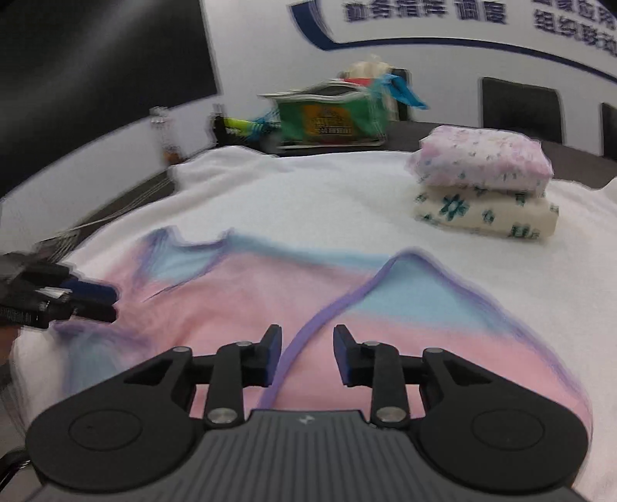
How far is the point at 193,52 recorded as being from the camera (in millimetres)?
1895

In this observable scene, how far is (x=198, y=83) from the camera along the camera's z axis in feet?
6.763

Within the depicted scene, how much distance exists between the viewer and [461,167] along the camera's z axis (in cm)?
25.6

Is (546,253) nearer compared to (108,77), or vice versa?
(546,253)

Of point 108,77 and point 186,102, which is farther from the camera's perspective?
point 186,102

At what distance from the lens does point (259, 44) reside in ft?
7.511

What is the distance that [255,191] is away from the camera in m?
0.481

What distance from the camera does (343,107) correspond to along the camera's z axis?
0.591 meters

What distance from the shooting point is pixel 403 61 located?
6.217ft

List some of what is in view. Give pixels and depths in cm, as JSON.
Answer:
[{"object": "white towel", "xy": [309, 193], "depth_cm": 43.2}, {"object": "green bag", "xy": [332, 116], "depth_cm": 62.0}]

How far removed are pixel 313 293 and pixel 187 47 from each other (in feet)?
8.759

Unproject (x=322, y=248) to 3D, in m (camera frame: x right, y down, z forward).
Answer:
(0.016, -0.015, 0.308)

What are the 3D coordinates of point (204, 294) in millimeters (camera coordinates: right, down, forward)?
(-101, 31, 269)

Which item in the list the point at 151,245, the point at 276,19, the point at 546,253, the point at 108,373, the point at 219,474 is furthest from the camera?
the point at 276,19

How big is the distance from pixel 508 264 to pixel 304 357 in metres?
0.215

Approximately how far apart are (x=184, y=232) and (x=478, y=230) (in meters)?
0.393

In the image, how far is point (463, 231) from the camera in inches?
11.46

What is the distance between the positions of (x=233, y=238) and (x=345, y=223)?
0.135m
